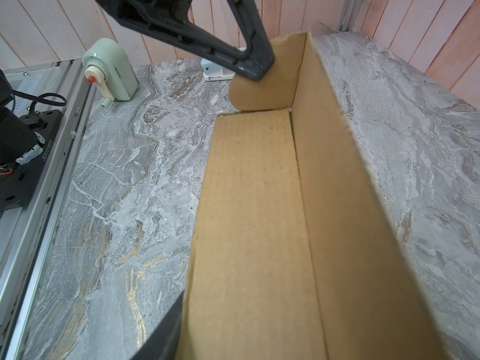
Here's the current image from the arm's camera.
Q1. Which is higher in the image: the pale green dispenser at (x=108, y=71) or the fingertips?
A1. the pale green dispenser at (x=108, y=71)

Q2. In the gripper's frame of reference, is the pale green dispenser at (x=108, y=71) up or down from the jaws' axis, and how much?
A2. up 85 mm

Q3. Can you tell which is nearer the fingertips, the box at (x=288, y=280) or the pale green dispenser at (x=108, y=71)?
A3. box

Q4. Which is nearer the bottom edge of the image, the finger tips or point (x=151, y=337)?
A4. point (x=151, y=337)

